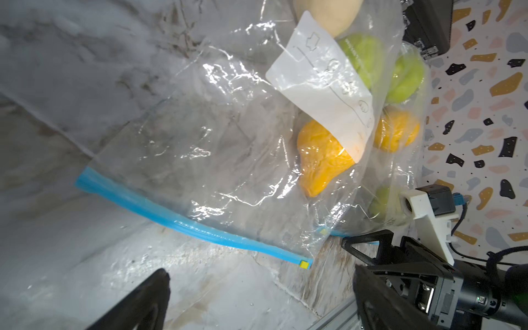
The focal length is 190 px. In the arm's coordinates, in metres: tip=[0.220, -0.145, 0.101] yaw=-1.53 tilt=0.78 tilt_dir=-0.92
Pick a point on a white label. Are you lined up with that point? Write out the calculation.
White label: at (322, 85)
Where the gripper would land if lowered vertically: (200, 229)
Gap right in the picture: about 0.089 m
Gap up in the picture: about 0.116 m
Picture right, in the arm's axes = (cos(yaw), sin(yaw)) = (cos(-1.53), sin(-1.53)) = (0.041, -0.999)
Picture up, in the arm's axes = (-sin(yaw), cos(yaw)) = (0.999, 0.041)
Move = gap right * picture right + gap up * picture up = 0.089 * (0.041, -0.999) + 0.116 * (0.999, 0.041) = (0.120, -0.084) m
New position = tip + move = (0.220, -0.145) + (0.120, -0.084) = (0.340, -0.229) m
Length of the move = sqrt(0.120^2 + (-0.084)^2) = 0.146 m
Lined up (within 0.02 m)? 0.146 >= 0.02, so no
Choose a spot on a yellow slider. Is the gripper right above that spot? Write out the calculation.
Yellow slider: at (305, 264)
Where the gripper would land if lowered vertically: (200, 229)
Gap right in the picture: about 0.143 m
Gap up in the picture: about -0.077 m
Picture right, in the arm's axes = (cos(yaw), sin(yaw)) = (cos(-1.53), sin(-1.53)) = (0.041, -0.999)
Picture up, in the arm's axes = (-sin(yaw), cos(yaw)) = (0.999, 0.041)
Move = gap right * picture right + gap up * picture up = 0.143 * (0.041, -0.999) + (-0.077) * (0.999, 0.041) = (-0.071, -0.146) m
New position = tip + move = (0.220, -0.145) + (-0.071, -0.146) = (0.149, -0.291) m
Length of the move = sqrt((-0.071)^2 + (-0.146)^2) = 0.162 m
Lined up (within 0.02 m)? 0.162 >= 0.02, so no
